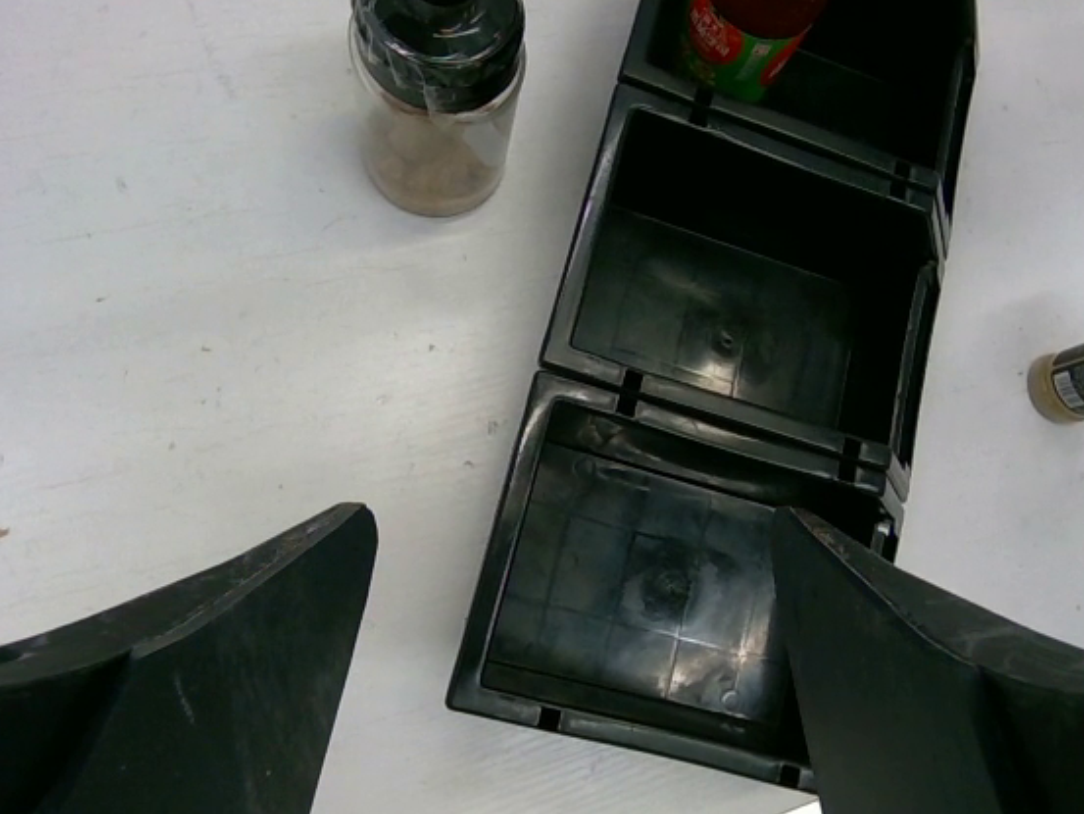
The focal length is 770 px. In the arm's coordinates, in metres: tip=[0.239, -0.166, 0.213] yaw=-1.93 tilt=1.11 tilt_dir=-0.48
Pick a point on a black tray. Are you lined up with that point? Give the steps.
Black tray: at (622, 626)
Spot straight below the gripper: (502, 555)
Error right in the picture ≈ 0.062 m
Error up in the picture ≈ -0.027 m
Picture right, in the arm's axes = (cos(yaw), sin(yaw)) = (cos(-1.93), sin(-1.93)) = (-0.352, -0.936)
Picture up, in the arm's axes = (-sin(yaw), cos(yaw)) = (0.936, -0.352)
Move = error right × picture right + error up × picture up = 0.062 × (-0.352, -0.936) + (-0.027) × (0.936, -0.352) = (-0.047, -0.049) m
New position = tip + move = (0.239, -0.166) + (-0.047, -0.049) = (0.192, -0.215) m
Distance to move = √((-0.047)² + (-0.049)²) = 0.068 m
Lined up (within 0.02 m)? 0.068 ≥ 0.02, so no
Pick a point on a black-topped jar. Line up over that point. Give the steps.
Black-topped jar: at (436, 22)
Spot straight below the gripper: (502, 555)
Error right in the picture ≈ -0.031 m
Error up in the picture ≈ 0.169 m
Picture right, in the arm's axes = (cos(yaw), sin(yaw)) = (cos(-1.93), sin(-1.93)) = (-0.352, -0.936)
Picture up, in the arm's axes = (-sin(yaw), cos(yaw)) = (0.936, -0.352)
Move = error right × picture right + error up × picture up = -0.031 × (-0.352, -0.936) + 0.169 × (0.936, -0.352) = (0.169, -0.030) m
New position = tip + move = (0.239, -0.166) + (0.169, -0.030) = (0.408, -0.196) m
Distance to move = √(0.169² + (-0.030)²) = 0.172 m
Lined up to begin with (within 0.02 m)? 0.172 ≥ 0.02, so no
